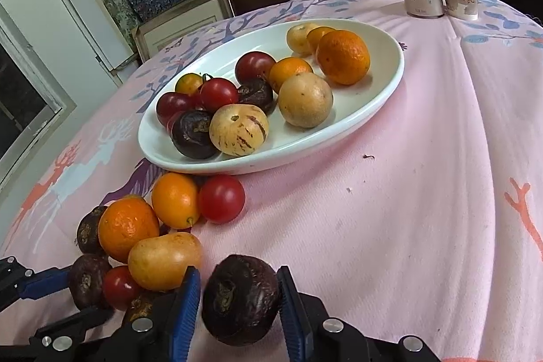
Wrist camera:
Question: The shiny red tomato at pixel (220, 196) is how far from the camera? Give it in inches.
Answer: 6.5 inches

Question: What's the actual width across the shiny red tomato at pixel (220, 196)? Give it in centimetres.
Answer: 2.9 centimetres

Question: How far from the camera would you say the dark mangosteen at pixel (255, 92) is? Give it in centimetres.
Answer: 20.8 centimetres

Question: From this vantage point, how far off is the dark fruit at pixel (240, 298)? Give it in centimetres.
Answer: 10.3 centimetres

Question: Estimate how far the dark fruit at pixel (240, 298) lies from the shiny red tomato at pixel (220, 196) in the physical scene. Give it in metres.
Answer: 0.075 metres

